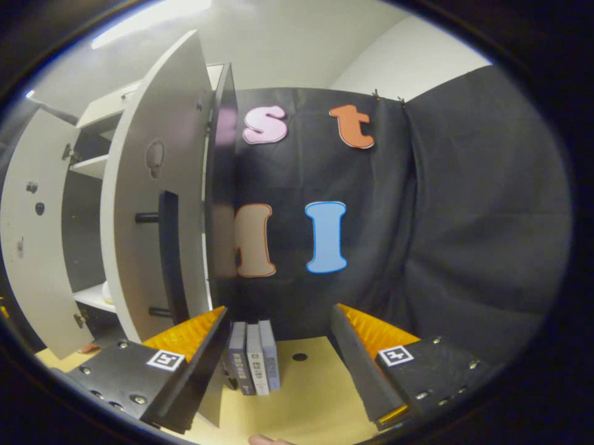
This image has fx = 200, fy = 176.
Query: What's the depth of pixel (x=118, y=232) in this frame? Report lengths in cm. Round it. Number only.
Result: 10
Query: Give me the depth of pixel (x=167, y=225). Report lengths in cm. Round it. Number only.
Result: 14
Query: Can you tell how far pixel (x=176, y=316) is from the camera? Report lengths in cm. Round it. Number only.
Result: 13
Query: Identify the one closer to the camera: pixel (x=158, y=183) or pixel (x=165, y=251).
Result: pixel (x=165, y=251)
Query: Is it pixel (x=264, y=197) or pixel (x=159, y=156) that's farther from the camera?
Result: pixel (x=264, y=197)
